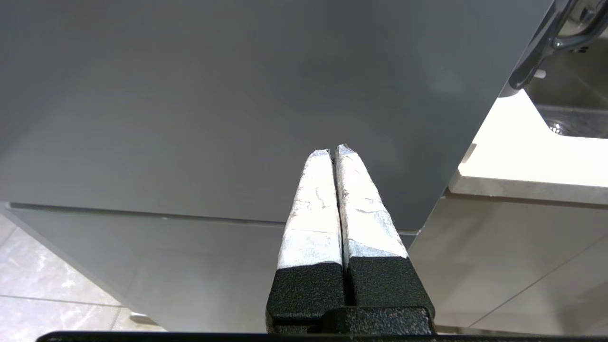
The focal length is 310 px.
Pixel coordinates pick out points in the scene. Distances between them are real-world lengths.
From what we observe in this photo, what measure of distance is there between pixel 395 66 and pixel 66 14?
0.792 ft

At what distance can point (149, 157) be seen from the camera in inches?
12.85

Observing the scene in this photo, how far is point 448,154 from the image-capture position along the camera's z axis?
0.30 metres

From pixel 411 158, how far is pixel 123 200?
345mm

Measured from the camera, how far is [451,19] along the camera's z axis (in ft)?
0.68

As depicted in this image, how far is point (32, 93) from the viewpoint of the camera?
272 millimetres

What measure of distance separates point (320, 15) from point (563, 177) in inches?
16.67

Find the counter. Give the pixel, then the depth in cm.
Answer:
[522,152], 44.7 cm

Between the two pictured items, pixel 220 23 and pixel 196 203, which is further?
pixel 196 203

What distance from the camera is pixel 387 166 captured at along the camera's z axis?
0.32 m

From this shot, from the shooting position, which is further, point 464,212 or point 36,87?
point 464,212

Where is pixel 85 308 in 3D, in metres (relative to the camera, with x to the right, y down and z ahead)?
(-0.834, 0.509, 1.150)

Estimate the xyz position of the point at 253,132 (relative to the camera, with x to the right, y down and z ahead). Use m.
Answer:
(-0.049, -0.040, 0.291)

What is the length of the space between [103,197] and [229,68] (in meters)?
0.26

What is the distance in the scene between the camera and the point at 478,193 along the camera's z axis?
0.46m

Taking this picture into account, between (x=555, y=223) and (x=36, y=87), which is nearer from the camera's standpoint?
(x=36, y=87)

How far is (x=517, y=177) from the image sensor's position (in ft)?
1.40

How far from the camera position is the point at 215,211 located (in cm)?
39.7
